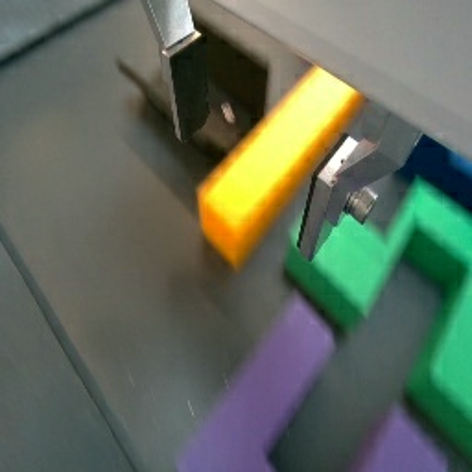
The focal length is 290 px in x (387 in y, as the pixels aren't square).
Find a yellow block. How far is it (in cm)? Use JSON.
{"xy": [242, 200], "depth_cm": 20.5}
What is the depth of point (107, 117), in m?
0.30
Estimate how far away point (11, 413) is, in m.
0.16
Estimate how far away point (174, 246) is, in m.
0.23
